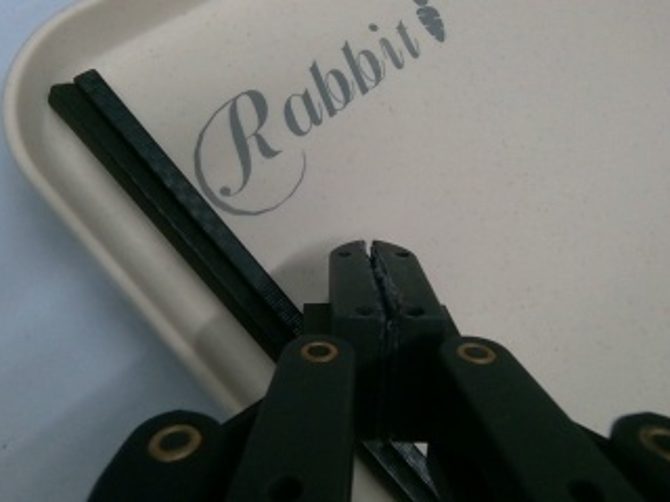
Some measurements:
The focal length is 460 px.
### Determine the additional camera distance of the spot at pixel 620,187 over the spot at pixel 340,381.
1) 8 centimetres
2) 12 centimetres
1

### When you look at this photo, can you tell me which of the two, the spot at pixel 365,47 or the spot at pixel 70,379, is positioned farther away from the camera that took it?
1) the spot at pixel 70,379
2) the spot at pixel 365,47
2

### How far do you reckon the spot at pixel 340,381 is from the spot at pixel 93,423?
1) 7 centimetres
2) 4 centimetres
1

### Please report the distance between the lens and the spot at pixel 145,95.
1) 34 centimetres
2) 7 centimetres
3) 20 centimetres
4) 12 centimetres
4

### what depth is the spot at pixel 93,423 at
1) 10 centimetres
2) 14 centimetres
3) 7 centimetres
1

### Work out how far the spot at pixel 275,318 is from the camera's viewpoint.
1) 11 centimetres
2) 5 centimetres
3) 22 centimetres
1

### Please compute the straight-line distance between the spot at pixel 70,379 and the spot at pixel 145,95.
1) 7 centimetres
2) 5 centimetres
1

### Estimate the true distance between the spot at pixel 620,187 and the spot at pixel 365,47.
1) 9 centimetres
2) 5 centimetres
1

